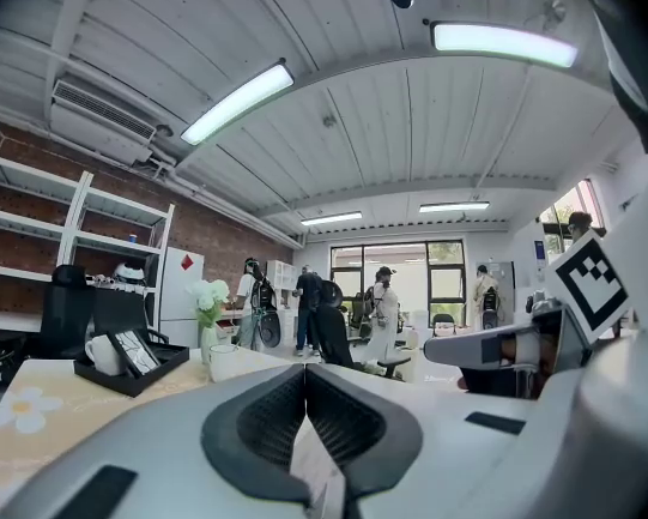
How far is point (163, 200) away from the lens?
75.68 inches

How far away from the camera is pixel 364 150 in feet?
6.977

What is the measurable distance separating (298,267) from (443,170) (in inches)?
154.05

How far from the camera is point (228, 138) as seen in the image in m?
1.796

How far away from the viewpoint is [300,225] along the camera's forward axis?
444.6cm

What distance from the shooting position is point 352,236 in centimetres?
459.3

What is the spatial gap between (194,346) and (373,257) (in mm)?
4238

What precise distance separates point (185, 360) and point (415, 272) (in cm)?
470.1

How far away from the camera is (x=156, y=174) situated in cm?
164.3

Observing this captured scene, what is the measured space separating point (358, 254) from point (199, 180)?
3.860 meters

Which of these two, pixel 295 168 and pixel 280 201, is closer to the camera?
pixel 295 168

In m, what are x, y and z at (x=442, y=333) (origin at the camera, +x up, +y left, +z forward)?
(-1.434, -2.431, 3.177)

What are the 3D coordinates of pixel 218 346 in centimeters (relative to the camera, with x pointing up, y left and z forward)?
(-23.8, 28.6, 40.8)

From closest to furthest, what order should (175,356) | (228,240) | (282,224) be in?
(175,356) < (228,240) < (282,224)

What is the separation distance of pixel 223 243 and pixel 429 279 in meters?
4.588

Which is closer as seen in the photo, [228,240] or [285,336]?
[228,240]

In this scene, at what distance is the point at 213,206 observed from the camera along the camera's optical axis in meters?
2.620

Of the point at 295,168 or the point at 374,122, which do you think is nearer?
the point at 374,122

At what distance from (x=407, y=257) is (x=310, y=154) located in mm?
3406

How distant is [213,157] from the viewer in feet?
6.751

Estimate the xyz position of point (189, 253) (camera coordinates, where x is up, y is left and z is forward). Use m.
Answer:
(0.102, 1.570, 1.797)

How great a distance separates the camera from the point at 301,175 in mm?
2626

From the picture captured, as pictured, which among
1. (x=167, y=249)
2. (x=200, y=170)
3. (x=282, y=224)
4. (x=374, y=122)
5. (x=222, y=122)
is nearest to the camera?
(x=222, y=122)
